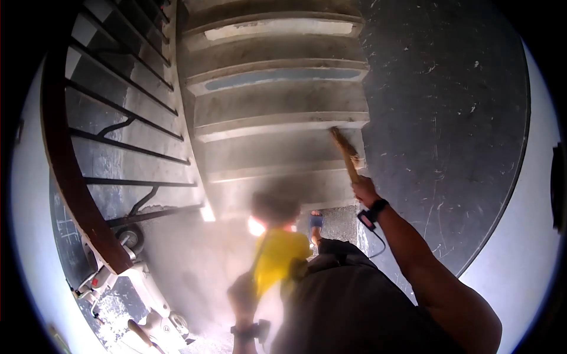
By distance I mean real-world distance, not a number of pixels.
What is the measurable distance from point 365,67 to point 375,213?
80.8cm

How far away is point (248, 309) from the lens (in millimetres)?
355

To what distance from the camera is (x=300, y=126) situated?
99.8 cm

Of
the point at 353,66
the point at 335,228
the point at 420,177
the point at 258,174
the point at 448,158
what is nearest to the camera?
the point at 448,158

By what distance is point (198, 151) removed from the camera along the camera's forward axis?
1.04m

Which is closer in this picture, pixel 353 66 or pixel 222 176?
pixel 353 66

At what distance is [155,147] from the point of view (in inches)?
50.76

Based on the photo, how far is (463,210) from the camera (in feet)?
1.18

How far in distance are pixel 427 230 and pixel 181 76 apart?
1374 millimetres

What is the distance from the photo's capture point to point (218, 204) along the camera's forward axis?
3.988 feet

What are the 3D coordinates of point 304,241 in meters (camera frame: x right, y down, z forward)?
(0.061, 0.223, 0.745)

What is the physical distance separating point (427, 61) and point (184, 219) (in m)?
1.71

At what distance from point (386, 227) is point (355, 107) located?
773 millimetres

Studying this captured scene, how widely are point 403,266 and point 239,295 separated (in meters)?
0.40

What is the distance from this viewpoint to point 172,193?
134.9 centimetres

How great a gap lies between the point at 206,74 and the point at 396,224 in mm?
1041

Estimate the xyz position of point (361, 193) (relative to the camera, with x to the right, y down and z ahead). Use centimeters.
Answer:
(22.2, 1.7, 53.5)

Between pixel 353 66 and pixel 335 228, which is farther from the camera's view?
pixel 335 228

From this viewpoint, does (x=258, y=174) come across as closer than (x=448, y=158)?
No

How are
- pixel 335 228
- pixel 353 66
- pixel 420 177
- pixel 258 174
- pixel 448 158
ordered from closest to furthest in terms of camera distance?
pixel 448 158
pixel 420 177
pixel 353 66
pixel 258 174
pixel 335 228

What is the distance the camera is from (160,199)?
1377 millimetres

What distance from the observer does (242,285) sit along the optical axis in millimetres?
379

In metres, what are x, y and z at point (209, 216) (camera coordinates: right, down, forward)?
(-0.581, 0.204, 1.217)
